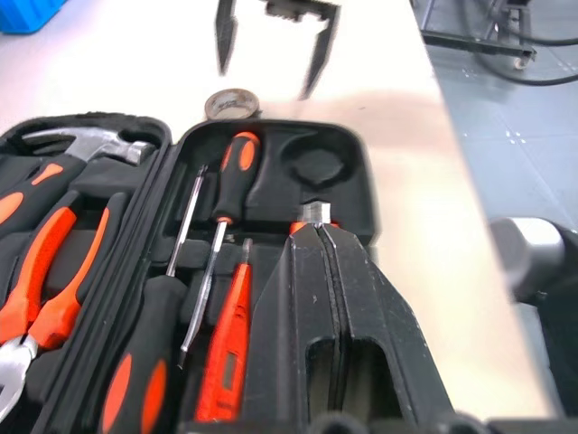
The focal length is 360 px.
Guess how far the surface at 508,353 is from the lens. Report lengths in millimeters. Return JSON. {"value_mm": 192}
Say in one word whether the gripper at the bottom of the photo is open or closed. Closed
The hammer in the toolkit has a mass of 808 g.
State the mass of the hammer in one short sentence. The hammer has a mass of 808 g.
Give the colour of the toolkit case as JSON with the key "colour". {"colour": "black"}
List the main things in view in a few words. Toolkit case, screwdrivers, pliers, hammer, tape roll, table
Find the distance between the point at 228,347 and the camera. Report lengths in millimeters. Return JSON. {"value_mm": 170}
